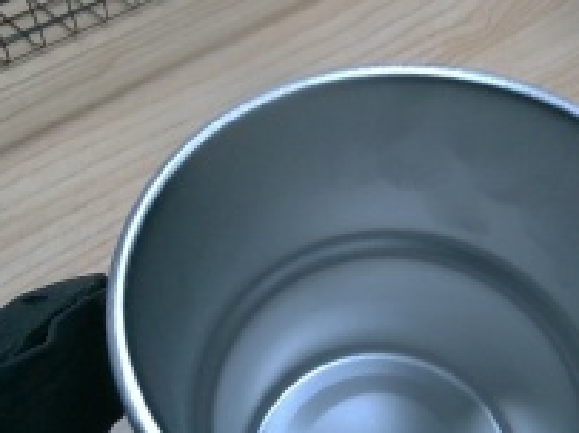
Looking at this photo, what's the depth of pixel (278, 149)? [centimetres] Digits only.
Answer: 9.6
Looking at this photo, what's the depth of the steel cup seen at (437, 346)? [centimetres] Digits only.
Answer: 13.3
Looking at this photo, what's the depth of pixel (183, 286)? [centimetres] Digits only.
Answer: 8.4
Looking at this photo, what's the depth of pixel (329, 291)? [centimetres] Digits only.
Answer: 11.5
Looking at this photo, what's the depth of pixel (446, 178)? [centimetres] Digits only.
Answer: 10.8
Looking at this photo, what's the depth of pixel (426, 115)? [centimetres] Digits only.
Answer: 10.2
